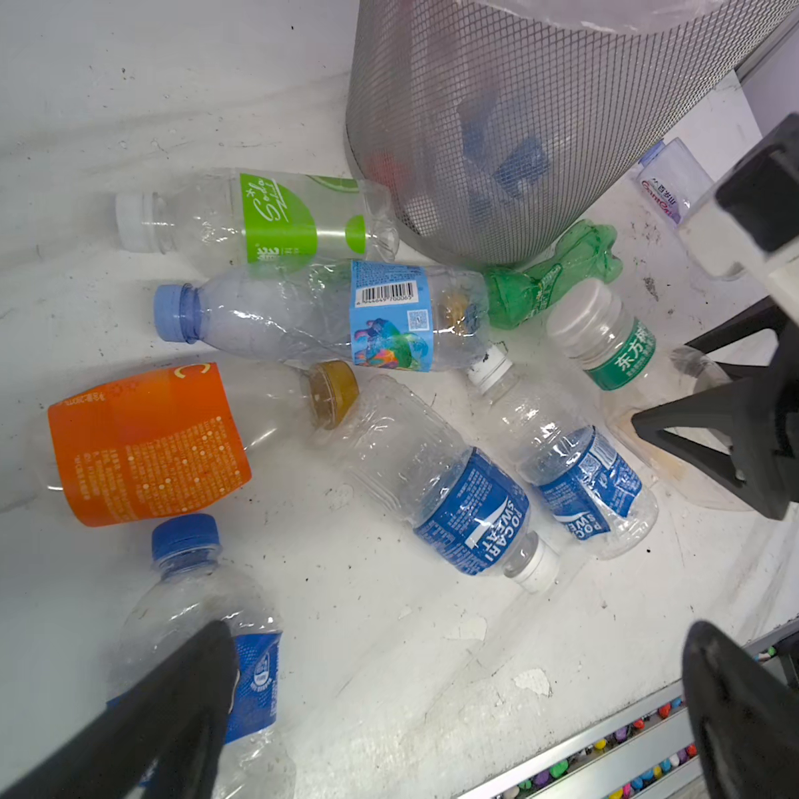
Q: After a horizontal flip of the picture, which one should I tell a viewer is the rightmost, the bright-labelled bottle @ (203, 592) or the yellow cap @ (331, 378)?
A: the bright-labelled bottle
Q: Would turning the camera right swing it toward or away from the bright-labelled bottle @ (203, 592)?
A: away from
